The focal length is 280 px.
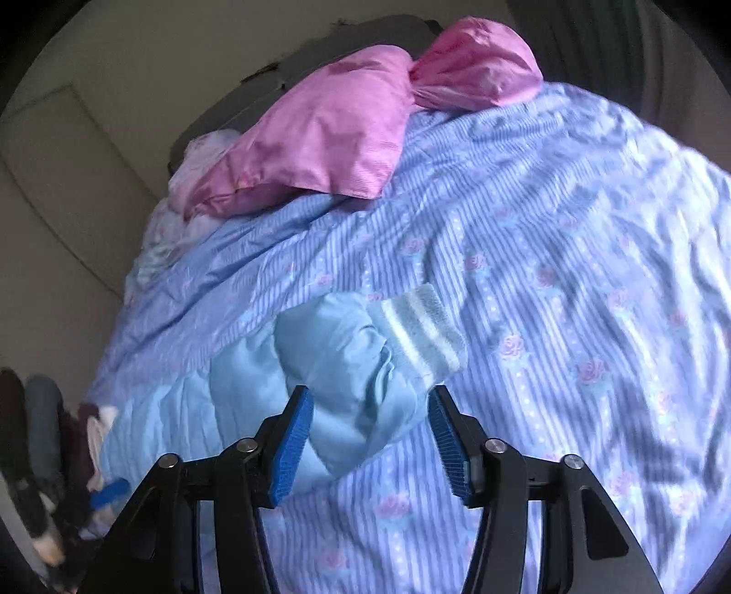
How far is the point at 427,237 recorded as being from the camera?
273 mm

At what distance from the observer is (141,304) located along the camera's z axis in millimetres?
540

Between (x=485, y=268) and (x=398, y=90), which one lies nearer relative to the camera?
(x=485, y=268)

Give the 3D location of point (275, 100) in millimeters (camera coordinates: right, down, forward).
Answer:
(-526, -1183, 1164)

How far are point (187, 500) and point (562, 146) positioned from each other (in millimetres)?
470

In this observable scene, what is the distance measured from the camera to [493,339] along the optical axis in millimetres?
192

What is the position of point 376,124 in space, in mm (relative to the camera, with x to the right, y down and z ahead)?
(9, -272, 339)

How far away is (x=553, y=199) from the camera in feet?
0.752

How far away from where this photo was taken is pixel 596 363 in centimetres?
14.7

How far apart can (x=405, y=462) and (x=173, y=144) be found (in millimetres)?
2303

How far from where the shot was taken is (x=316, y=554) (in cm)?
14.9

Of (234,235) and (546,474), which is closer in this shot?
(546,474)

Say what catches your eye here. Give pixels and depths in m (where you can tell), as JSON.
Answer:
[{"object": "pants", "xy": [337, 366]}, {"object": "blue striped floral sheet", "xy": [571, 274], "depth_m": 0.187}]

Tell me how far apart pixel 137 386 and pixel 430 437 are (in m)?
0.518

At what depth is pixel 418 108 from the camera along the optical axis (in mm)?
445

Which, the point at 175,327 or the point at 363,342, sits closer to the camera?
the point at 363,342

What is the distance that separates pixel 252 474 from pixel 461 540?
0.147 meters

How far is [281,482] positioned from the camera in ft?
0.218
